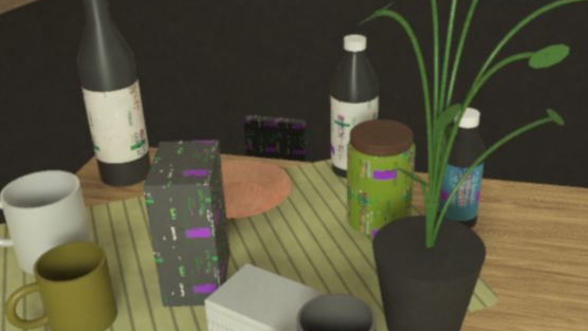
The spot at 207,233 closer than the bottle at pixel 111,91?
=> Yes.
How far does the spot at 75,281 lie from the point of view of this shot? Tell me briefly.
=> About 27.9 inches from the camera.
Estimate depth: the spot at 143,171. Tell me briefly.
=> Its depth is about 40.6 inches.
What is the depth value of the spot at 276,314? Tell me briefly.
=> Its depth is about 27.2 inches.
